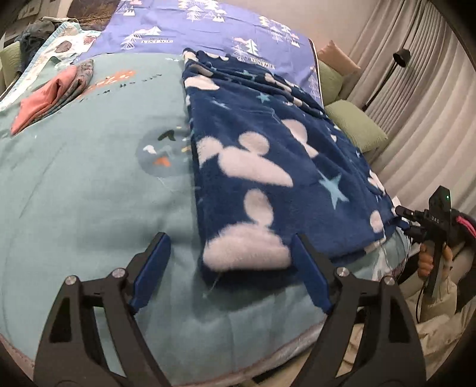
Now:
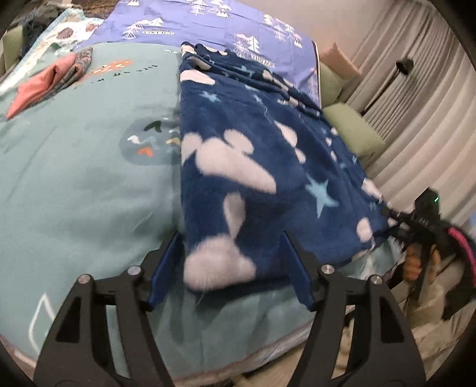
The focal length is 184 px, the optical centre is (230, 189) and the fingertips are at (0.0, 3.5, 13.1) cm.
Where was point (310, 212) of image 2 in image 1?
[326, 205]
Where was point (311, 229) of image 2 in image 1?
[328, 221]
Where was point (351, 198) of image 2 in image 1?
[363, 192]
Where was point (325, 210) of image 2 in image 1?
[339, 203]
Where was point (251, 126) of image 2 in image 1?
[261, 128]
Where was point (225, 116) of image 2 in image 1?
[234, 119]
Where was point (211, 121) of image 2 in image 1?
[221, 125]
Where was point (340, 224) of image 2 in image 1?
[354, 216]
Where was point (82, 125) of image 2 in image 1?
[93, 138]
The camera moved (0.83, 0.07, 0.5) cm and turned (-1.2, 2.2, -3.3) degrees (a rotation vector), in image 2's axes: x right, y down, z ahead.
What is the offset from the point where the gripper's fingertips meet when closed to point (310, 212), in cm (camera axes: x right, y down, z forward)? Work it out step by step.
Match in image 1: (326, 205)
Lens distortion: too large to triangulate
Estimated depth ≈ 14.7 cm
Right of the camera ≈ 6.9 cm
Down from the camera ≈ 2.1 cm
From the fingertips = (right, down, depth) - fingertips = (6.9, 2.1, 14.7) - (0.0, 3.5, 13.1) = (6.9, -1.4, 1.6) cm
Is that point where the fingertips would close? no
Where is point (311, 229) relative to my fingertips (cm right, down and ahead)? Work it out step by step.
Match in image 1: (328, 221)
Lens distortion: too large to triangulate
Estimated depth ≈ 13.8 cm
Right of the camera ≈ 6.7 cm
Down from the camera ≈ 3.4 cm
From the fingertips = (right, down, depth) - fingertips = (6.7, 3.4, 13.8) - (0.0, 3.5, 13.1) = (6.7, -0.1, 0.7) cm
Is that point where the fingertips would close? no
